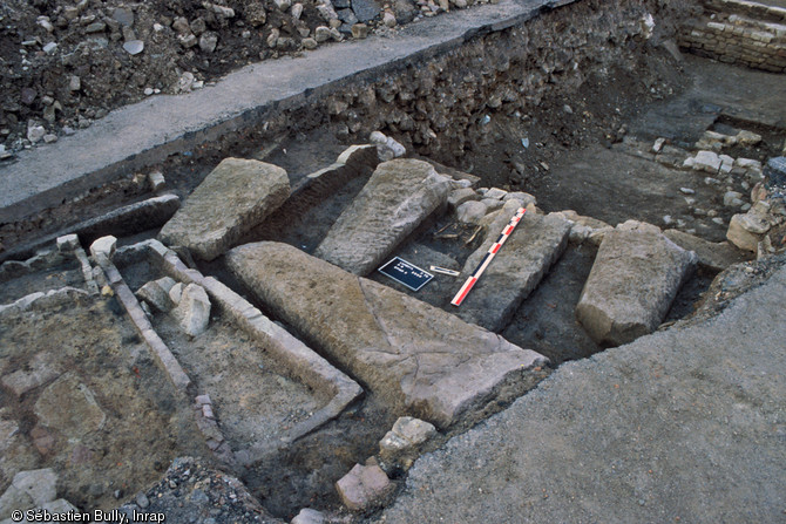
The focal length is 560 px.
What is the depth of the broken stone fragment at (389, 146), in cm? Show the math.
Edge pixels: (370, 133), (403, 157)
True size ≈ 39.7 cm
Size in the image = √((403 − 370)² + (157 − 133)²) = 41 px
Depth = focal length × true size ÷ size in the image = 560 × 39.7 ÷ 41 = 542.2 cm
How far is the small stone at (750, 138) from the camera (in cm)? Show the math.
Edge pixels: (736, 135), (761, 141)
True size ≈ 33.0 cm
Size in the image = √((761 − 736)² + (141 − 135)²) = 26 px
Depth = focal length × true size ÷ size in the image = 560 × 33.0 ÷ 26 = 710.8 cm
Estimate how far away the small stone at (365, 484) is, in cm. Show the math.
Edge pixels: (344, 505), (383, 470)
True size ≈ 21.6 cm
Size in the image = √((383 − 344)² + (505 − 470)²) = 52 px
Depth = focal length × true size ÷ size in the image = 560 × 21.6 ÷ 52 = 232.6 cm
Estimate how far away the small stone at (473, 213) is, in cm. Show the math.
Edge pixels: (455, 211), (487, 211)
True size ≈ 26.2 cm
Size in the image = 487 − 455 = 32 px
Depth = focal length × true size ÷ size in the image = 560 × 26.2 ÷ 32 = 458.5 cm
